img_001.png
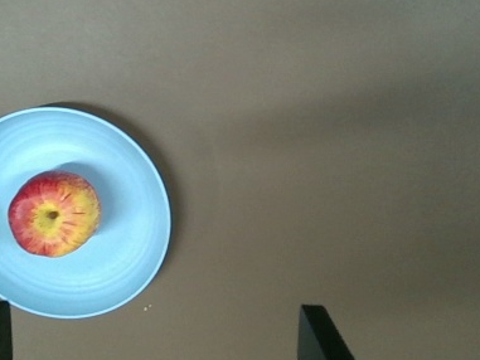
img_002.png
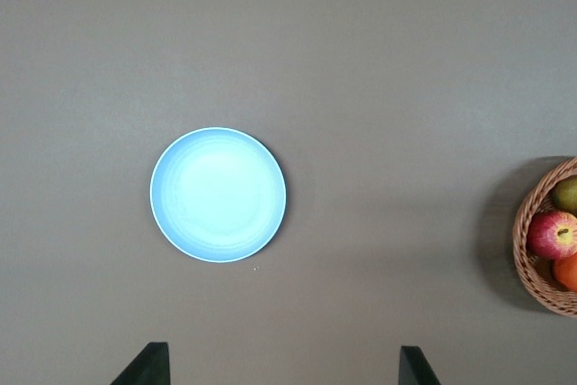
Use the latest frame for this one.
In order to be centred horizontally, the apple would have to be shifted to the left.
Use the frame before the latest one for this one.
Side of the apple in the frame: left.
